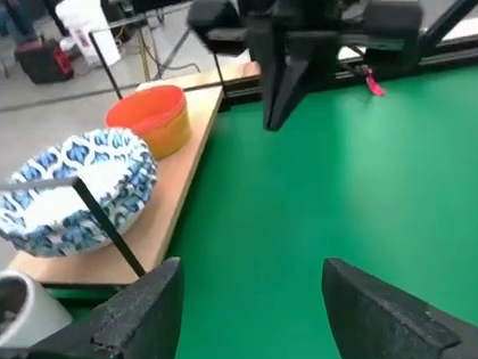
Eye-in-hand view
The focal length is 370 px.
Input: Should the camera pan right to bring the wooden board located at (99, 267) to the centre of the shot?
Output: no
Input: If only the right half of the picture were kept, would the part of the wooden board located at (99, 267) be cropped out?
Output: yes
